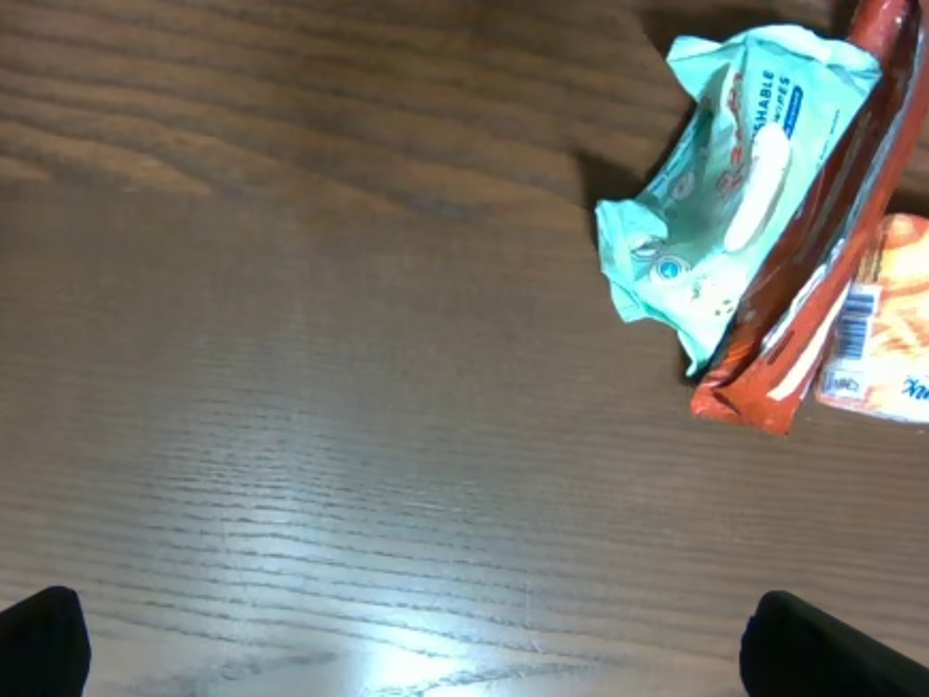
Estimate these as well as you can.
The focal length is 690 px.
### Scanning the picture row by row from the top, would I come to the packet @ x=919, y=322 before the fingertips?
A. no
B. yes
B

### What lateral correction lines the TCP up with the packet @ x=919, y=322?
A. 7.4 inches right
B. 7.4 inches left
A

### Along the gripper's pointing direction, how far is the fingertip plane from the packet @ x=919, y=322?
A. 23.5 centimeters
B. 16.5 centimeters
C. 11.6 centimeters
B

